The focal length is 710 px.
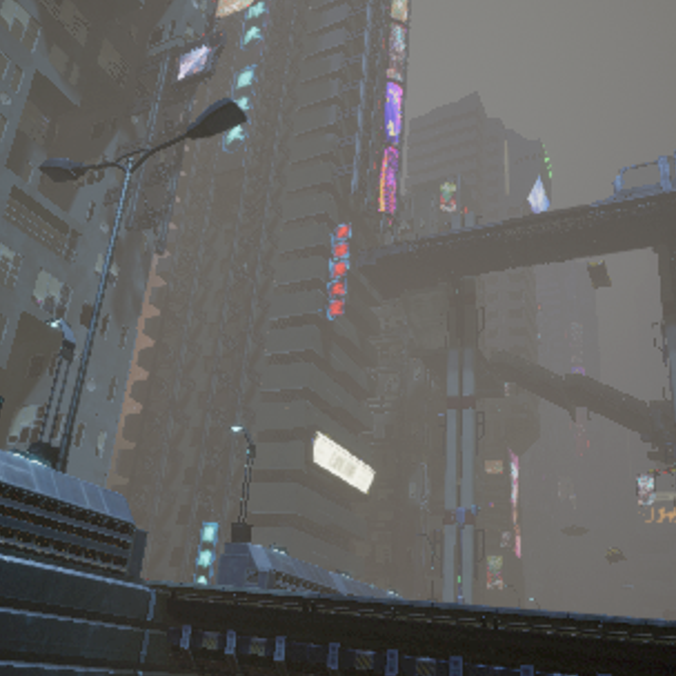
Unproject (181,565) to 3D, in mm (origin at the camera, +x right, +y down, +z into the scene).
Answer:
(-10625, 15257, 46288)

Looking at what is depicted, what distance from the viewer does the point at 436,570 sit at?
70956 mm

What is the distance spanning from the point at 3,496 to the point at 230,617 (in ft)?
20.0

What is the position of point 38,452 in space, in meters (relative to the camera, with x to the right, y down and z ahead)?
(-7.90, 3.02, 17.86)

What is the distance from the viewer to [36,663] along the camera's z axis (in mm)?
13777

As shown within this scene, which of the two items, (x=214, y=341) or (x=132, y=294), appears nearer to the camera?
(x=132, y=294)

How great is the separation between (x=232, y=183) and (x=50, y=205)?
31051mm

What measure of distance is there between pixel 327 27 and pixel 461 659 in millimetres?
63461

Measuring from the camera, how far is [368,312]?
62890mm

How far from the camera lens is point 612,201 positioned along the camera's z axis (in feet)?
171

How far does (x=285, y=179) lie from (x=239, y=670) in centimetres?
4912

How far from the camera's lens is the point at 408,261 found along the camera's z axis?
58577mm

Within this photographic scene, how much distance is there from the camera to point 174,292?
61070 mm

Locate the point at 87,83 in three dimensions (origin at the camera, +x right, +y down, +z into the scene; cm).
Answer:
(-1427, -1436, 3919)

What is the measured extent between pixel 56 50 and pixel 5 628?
31.7m

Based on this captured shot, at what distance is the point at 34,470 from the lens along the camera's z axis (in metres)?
15.2

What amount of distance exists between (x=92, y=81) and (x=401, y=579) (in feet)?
161

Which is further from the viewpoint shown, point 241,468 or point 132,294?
point 241,468

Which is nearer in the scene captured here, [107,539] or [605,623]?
[605,623]

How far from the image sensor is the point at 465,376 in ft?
189

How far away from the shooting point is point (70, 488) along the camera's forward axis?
628 inches

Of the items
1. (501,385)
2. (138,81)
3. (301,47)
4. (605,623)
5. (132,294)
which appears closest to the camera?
(605,623)

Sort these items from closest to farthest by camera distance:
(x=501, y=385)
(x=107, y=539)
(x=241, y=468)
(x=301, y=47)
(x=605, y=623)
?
(x=605, y=623) → (x=107, y=539) → (x=241, y=468) → (x=301, y=47) → (x=501, y=385)
